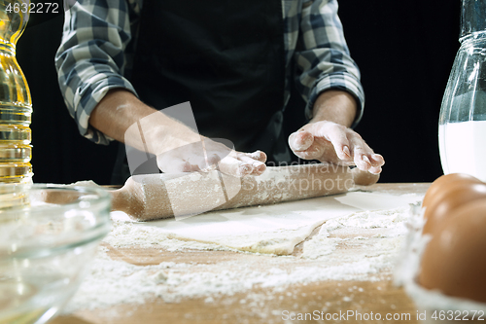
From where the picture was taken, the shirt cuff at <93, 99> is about 27.0 in away.
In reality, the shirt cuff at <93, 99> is 4.4 in wide.
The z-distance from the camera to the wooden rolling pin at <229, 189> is 21.6 in.
